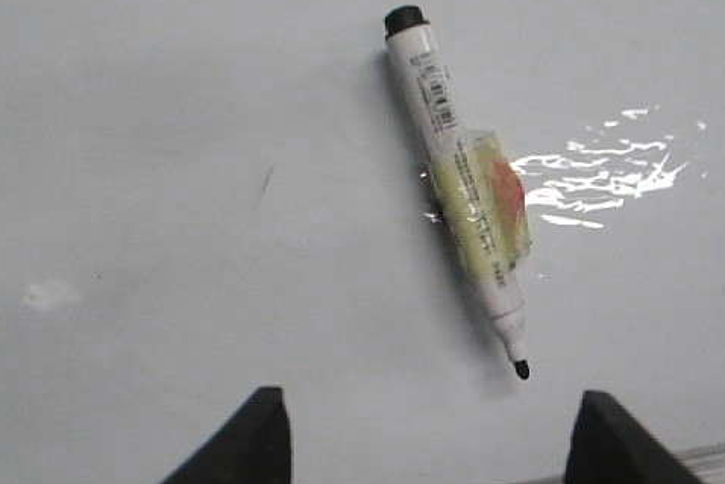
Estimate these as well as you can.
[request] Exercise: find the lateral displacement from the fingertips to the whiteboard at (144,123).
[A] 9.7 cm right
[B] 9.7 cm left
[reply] [B] 9.7 cm left
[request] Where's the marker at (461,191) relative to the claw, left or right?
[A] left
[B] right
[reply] [B] right
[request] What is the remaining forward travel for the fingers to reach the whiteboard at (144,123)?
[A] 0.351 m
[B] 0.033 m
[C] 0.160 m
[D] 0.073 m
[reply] [C] 0.160 m
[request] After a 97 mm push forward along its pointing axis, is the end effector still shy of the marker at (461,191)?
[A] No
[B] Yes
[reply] [B] Yes
